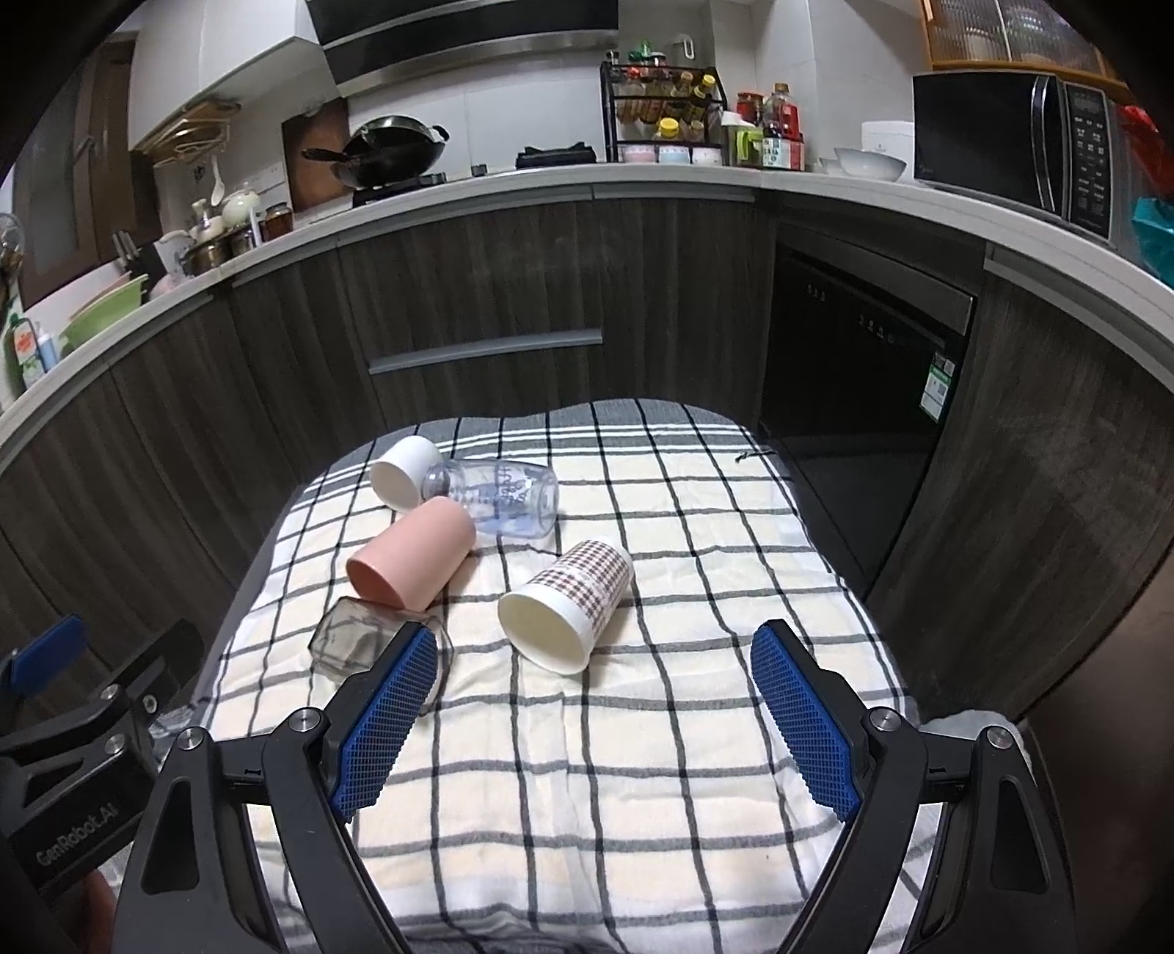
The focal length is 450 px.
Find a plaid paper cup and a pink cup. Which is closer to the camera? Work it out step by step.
Plaid paper cup: at (569, 606), depth ≈ 28.2 cm
Pink cup: at (412, 552), depth ≈ 33.5 cm
Compare the depths: 28.2 < 33.5
Closer: plaid paper cup
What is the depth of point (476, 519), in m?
0.397
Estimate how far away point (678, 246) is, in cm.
87.7
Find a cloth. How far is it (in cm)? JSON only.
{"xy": [661, 771], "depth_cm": 25.0}
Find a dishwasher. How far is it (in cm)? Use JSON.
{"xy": [858, 382], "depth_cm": 64.5}
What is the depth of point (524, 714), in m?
0.287
